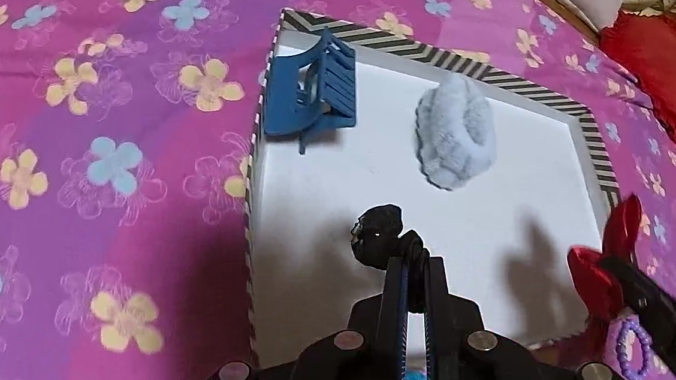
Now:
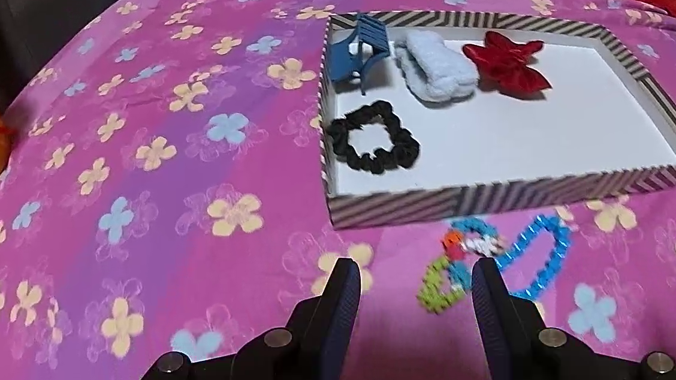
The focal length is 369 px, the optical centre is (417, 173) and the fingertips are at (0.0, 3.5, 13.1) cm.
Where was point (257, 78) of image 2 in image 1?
[164, 85]
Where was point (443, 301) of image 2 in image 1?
out of view
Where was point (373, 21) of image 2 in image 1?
[343, 52]
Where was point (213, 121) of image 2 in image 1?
[95, 150]
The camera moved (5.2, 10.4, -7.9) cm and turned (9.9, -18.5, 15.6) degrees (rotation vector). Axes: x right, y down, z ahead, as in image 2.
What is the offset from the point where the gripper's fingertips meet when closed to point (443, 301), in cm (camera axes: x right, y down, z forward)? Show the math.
Match in image 1: out of view, so can't triangulate
Depth by eye ≈ 19.9 cm
Right of the camera ≈ 1.4 cm
Down from the camera ≈ 7.2 cm
Offset = (right, down, depth) − fingertips = (1.4, 7.2, 19.9) − (0.0, 3.5, 13.1) = (1.4, 3.7, 6.8) cm
Between the fingers? no
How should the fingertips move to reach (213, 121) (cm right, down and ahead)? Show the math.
Match in image 1: (95, 150)
Lens distortion: too large to triangulate
Depth by eye ≈ 28.4 cm
Right of the camera ≈ -17.8 cm
Down from the camera ≈ -4.5 cm
Offset = (right, down, depth) − fingertips = (-17.8, -4.5, 28.4) − (0.0, 3.5, 13.1) = (-17.8, -8.0, 15.3) cm
Between the fingers? no
